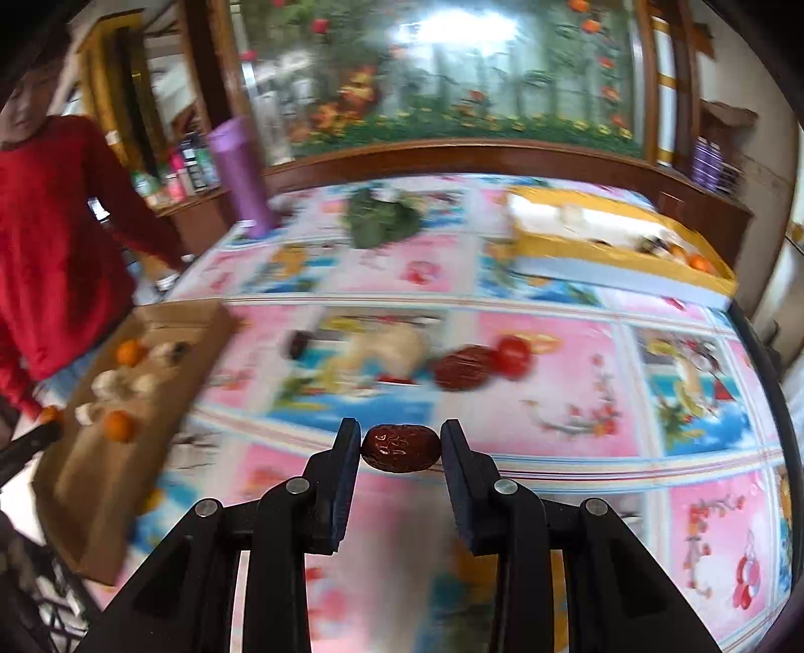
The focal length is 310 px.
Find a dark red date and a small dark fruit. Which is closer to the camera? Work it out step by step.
Dark red date: pixel (401, 448), depth ~ 12.3 cm
Small dark fruit: pixel (298, 344), depth ~ 24.7 cm
Comparison: 12.3 < 24.7
Closer to the camera: dark red date
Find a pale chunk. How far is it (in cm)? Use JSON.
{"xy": [397, 343], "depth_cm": 20.6}
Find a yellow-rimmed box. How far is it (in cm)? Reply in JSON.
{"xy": [613, 261], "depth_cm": 23.2}
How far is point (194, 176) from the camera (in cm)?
130.5
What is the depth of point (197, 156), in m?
1.238
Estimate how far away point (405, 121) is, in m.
1.038
